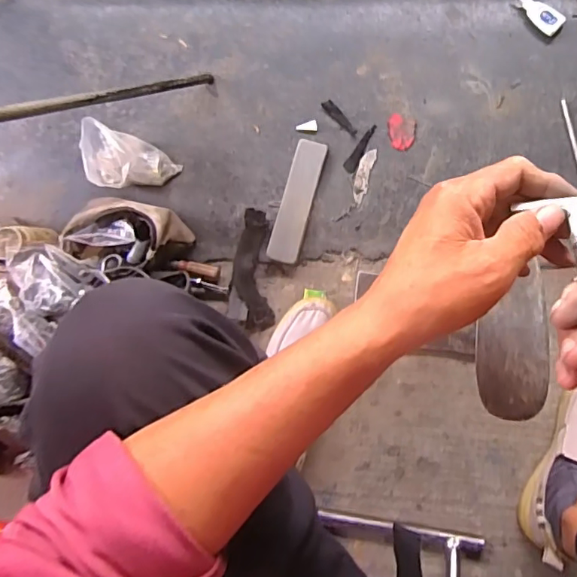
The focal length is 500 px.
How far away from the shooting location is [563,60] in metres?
0.673

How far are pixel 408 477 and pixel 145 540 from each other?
1.667 ft

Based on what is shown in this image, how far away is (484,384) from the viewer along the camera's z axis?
38.0 centimetres

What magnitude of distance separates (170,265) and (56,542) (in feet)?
1.592

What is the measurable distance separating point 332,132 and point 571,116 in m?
0.372

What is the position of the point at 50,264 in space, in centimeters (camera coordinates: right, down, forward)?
(-30.8, -4.3, 73.1)

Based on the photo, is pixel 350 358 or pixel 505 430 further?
pixel 505 430

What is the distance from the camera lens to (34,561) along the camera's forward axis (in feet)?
0.922

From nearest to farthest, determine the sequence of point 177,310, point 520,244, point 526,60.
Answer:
1. point 520,244
2. point 177,310
3. point 526,60

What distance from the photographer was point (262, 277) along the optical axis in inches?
29.93

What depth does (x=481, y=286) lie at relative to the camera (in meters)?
0.253

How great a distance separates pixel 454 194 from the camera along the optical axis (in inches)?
10.52

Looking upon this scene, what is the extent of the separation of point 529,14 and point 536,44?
50 mm

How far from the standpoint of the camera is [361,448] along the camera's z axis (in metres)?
0.732

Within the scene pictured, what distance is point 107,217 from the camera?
68.8 centimetres

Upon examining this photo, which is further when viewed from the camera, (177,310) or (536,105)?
(536,105)

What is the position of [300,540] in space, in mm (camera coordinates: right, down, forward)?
(16, 182, 425)

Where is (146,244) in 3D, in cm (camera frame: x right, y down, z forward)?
(-18.0, -6.7, 69.7)

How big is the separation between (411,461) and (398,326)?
50.7cm

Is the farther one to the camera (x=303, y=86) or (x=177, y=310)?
(x=303, y=86)

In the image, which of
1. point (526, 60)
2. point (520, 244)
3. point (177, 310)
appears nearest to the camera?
point (520, 244)

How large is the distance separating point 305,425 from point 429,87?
23.83 inches

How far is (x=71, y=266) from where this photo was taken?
702mm
